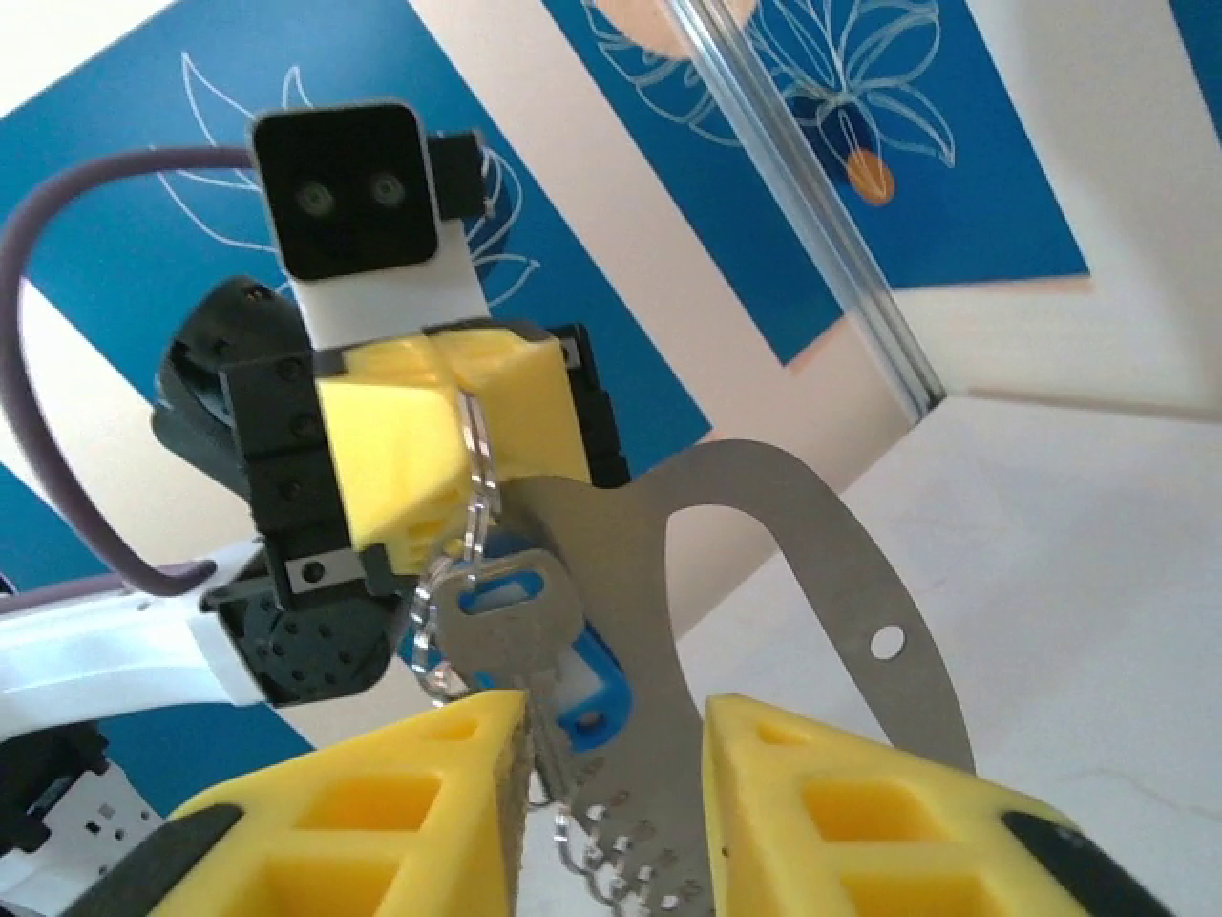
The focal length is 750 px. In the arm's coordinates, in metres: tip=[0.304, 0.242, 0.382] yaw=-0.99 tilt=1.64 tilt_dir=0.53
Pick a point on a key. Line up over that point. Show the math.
Key: pixel (508, 627)
Spot straight below the gripper: below the image
Error right in the image: about -0.018 m
Error up in the image: about 0.031 m
Image right, in the arm's axes = (cos(yaw), sin(yaw)) = (cos(-0.99), sin(-0.99)) = (0.549, -0.836)
Image up, in the arm's axes = (-sin(yaw), cos(yaw)) = (0.836, 0.549)
Move = error right * image right + error up * image up = -0.018 * (0.549, -0.836) + 0.031 * (0.836, 0.549) = (0.016, 0.032) m
Goal = tip + move = (0.304, 0.242) + (0.016, 0.032) = (0.320, 0.274) m
Length of the move = sqrt(0.016^2 + 0.032^2) = 0.036 m
Lined up before moving (within 0.02 m)? 0.036 >= 0.02, so no
